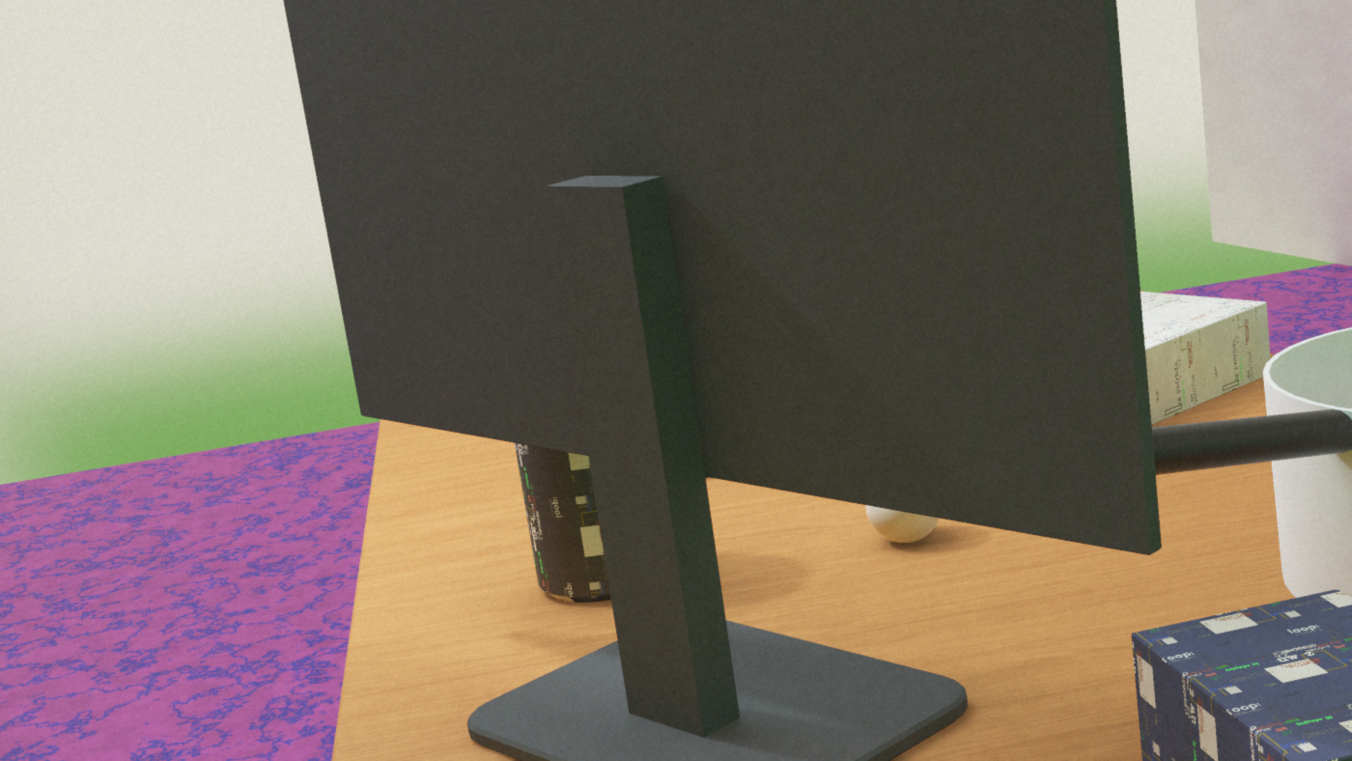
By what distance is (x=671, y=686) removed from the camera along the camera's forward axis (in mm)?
913

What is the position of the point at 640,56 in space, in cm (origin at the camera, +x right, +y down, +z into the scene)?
(-1.6, -14.7, 84.8)

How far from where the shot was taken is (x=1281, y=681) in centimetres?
74.7

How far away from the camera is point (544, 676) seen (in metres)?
1.008

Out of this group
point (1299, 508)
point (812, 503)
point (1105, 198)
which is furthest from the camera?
point (812, 503)

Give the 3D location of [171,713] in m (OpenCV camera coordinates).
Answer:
(-0.960, 0.633, 3.562)

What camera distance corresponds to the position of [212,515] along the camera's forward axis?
15.906 ft

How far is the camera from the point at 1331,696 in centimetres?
72.8

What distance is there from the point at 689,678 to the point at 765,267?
210 mm

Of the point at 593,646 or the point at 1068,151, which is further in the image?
the point at 593,646

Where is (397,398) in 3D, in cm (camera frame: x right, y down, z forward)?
(-16.0, 1.0, 107.7)

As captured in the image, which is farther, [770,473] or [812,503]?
[812,503]

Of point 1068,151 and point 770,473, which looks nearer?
point 1068,151

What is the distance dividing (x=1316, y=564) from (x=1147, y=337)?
0.398 m

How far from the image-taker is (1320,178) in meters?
5.803

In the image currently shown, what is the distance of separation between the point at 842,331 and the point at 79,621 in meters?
3.688

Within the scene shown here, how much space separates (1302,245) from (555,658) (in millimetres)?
5346

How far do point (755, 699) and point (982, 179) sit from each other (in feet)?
1.086

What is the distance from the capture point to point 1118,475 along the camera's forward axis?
713 mm

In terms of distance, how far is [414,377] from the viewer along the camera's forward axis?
41.64 inches

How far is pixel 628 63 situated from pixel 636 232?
7.8 cm

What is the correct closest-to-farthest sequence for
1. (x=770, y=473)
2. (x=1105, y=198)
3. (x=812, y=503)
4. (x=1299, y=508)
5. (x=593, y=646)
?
1. (x=1105, y=198)
2. (x=770, y=473)
3. (x=1299, y=508)
4. (x=593, y=646)
5. (x=812, y=503)

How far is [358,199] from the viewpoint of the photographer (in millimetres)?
1051
